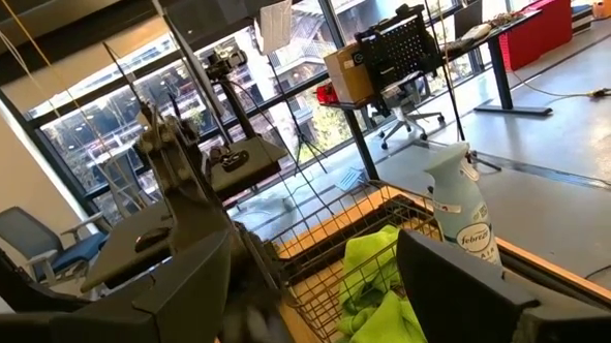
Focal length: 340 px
Input: Give me the side offset to the spray bottle, measured from the fingertips. Answer in a sentence.
Output: Centering the tool tip on the spray bottle calls for a sideways translation of 7.6 inches right.
Input: What's the along-axis gap between the gripper tips and the spray bottle? Answer in a sentence.
Output: Moving straight along its axis, the tool tip reaches the level of the spray bottle after 10.5 inches.
